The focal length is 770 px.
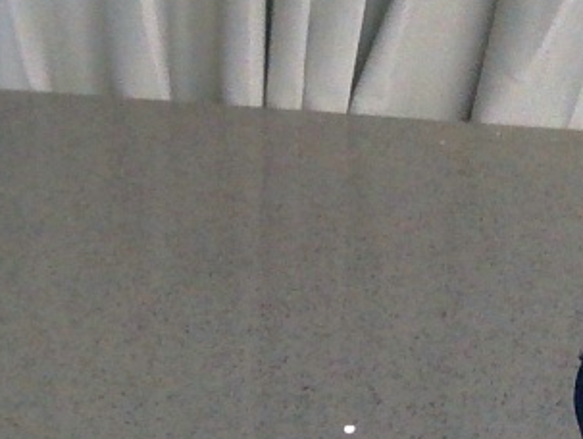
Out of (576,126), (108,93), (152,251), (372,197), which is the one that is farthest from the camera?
(108,93)

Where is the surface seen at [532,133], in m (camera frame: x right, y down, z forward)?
(0.200, -0.073, 0.669)

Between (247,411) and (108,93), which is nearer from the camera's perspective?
(247,411)

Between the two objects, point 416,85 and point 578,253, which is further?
point 416,85

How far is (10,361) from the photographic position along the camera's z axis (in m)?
0.420

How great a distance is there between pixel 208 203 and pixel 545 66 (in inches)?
11.32

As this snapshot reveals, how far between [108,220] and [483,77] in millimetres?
336

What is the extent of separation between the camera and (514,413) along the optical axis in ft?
1.353

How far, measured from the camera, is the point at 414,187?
591mm

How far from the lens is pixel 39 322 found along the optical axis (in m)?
0.447

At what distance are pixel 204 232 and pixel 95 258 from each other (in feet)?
0.258

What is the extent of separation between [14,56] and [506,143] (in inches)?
17.58

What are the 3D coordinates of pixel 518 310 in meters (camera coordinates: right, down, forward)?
(0.134, 0.054, 0.479)

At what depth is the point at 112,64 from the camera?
27.41 inches

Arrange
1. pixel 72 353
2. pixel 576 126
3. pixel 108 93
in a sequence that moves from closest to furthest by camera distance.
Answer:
1. pixel 72 353
2. pixel 576 126
3. pixel 108 93

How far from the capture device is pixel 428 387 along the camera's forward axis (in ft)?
1.391

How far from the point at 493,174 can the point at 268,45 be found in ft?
0.711

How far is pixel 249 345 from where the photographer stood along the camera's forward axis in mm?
442

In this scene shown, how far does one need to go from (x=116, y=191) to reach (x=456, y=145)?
28.0 centimetres

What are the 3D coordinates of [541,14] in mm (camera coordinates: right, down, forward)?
(186, -154, 596)

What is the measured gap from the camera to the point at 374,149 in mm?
637

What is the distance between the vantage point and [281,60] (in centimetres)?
66.2
